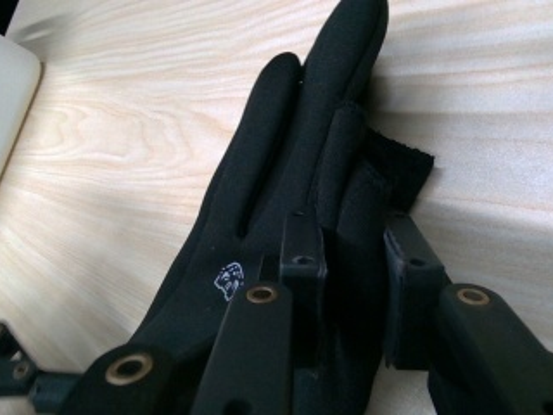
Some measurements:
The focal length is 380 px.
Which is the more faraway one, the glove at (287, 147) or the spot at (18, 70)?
The spot at (18, 70) is further away.

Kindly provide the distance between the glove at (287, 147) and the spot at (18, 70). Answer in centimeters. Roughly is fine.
~39 cm

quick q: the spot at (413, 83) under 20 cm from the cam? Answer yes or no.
yes

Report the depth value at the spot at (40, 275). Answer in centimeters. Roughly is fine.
The camera is 28 cm from the spot at (40, 275).

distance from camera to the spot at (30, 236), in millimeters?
I'd estimate 315 mm.

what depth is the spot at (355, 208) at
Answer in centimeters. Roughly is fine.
About 9 cm from the camera.

